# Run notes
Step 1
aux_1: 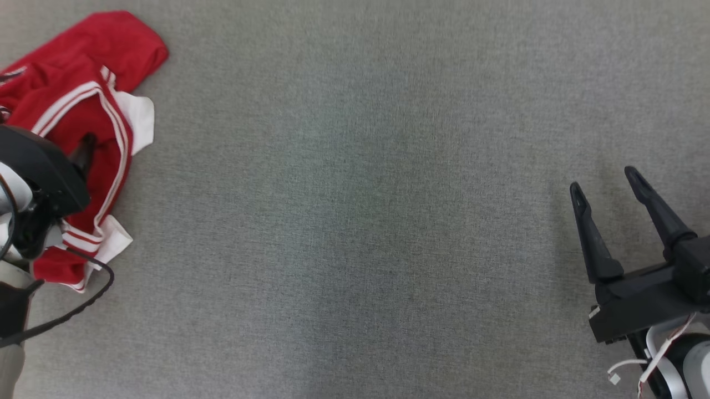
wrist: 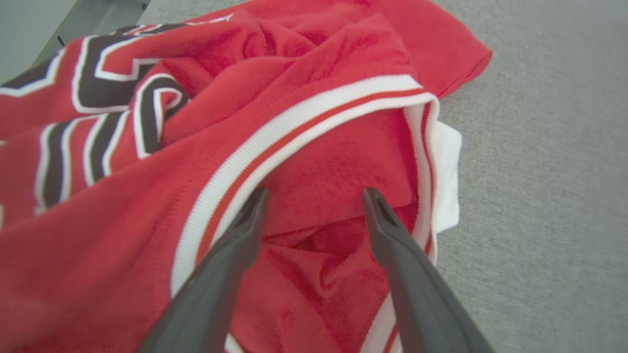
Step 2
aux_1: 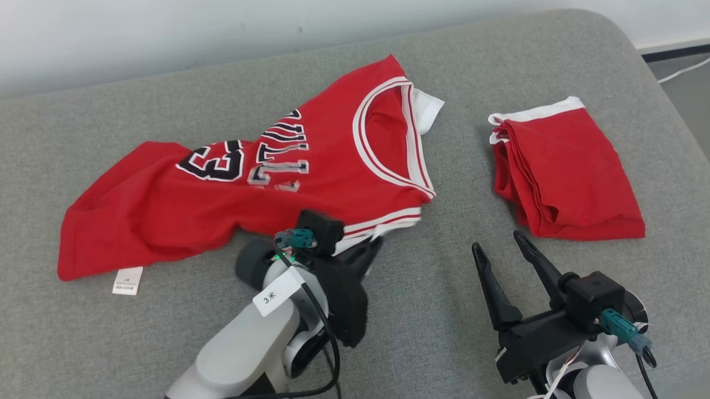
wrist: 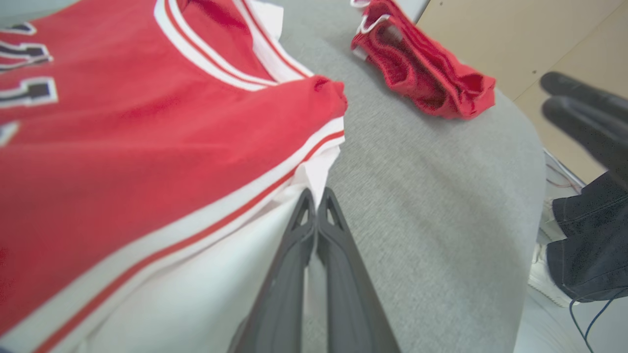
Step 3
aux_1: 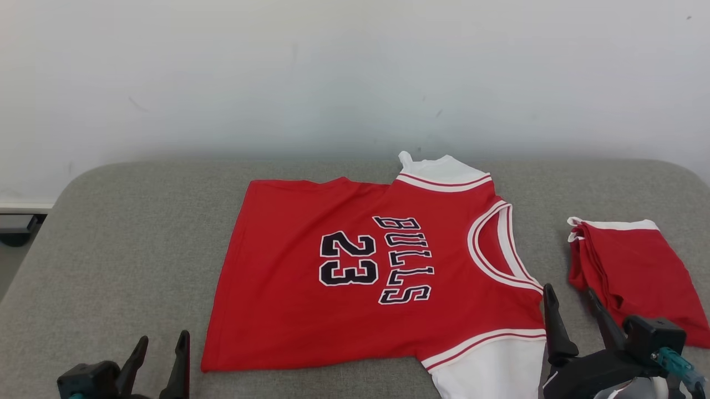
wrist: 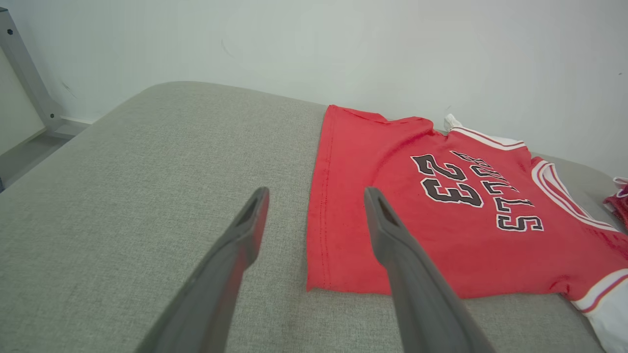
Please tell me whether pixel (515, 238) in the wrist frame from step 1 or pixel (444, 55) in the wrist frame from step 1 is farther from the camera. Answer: Pixel (444, 55) in the wrist frame from step 1
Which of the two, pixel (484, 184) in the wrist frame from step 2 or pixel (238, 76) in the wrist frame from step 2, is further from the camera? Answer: Pixel (484, 184) in the wrist frame from step 2
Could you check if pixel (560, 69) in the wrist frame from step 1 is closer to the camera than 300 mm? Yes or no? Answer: Yes
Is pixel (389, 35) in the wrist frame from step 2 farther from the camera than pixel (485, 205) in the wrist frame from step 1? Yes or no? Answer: Yes
